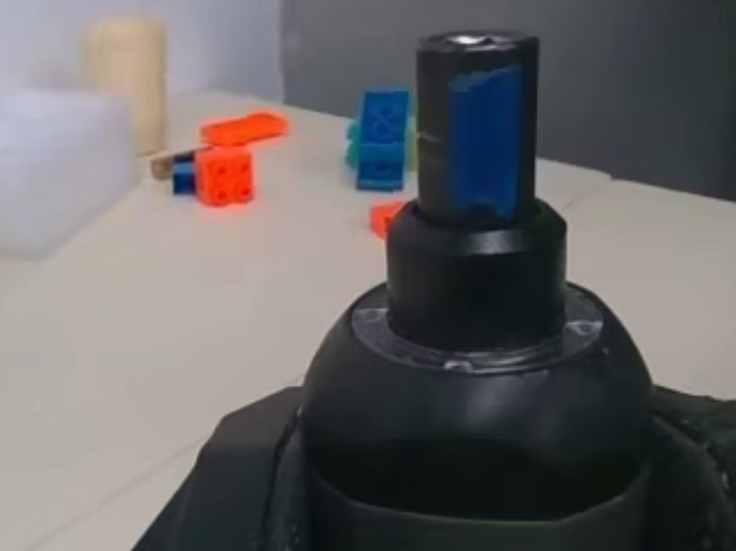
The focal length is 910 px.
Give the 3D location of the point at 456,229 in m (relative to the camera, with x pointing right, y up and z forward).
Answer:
(0.007, 0.004, 0.077)

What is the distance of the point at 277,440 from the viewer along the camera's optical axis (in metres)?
0.082

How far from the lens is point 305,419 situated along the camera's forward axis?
8.4 centimetres

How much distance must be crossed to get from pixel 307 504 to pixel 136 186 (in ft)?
1.832

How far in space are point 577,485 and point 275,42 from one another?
35.78 inches

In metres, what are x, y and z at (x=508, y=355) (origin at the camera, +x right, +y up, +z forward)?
(0.012, -0.007, 0.077)

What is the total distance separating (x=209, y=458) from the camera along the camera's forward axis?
79 mm

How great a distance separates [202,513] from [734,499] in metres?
0.042

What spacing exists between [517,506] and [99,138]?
537 mm

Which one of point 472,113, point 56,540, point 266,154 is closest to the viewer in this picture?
point 472,113

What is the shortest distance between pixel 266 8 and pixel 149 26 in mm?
269

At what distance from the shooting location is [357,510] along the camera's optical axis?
0.079 meters

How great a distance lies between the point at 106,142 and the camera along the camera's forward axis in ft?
1.899

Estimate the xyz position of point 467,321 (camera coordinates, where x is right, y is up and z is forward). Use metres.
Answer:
(0.009, -0.004, 0.077)

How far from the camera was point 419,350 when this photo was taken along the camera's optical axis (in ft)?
0.259

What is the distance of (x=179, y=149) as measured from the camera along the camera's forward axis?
0.691 metres

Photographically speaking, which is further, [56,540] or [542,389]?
[56,540]

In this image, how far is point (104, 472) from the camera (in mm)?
326

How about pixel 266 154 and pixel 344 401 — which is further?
pixel 266 154

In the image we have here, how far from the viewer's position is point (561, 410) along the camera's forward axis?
0.244ft

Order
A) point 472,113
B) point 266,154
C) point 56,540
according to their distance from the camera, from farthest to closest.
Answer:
point 266,154, point 56,540, point 472,113
